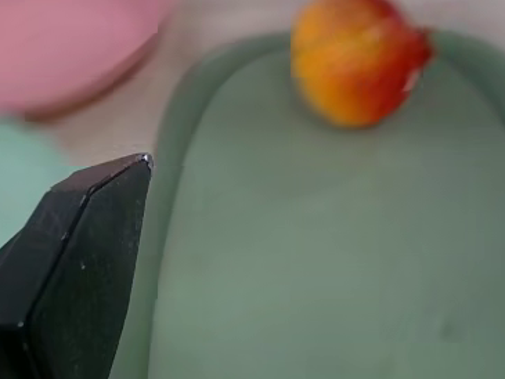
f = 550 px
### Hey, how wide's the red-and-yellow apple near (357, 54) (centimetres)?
6.7 centimetres

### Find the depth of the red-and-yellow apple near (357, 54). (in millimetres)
254 millimetres

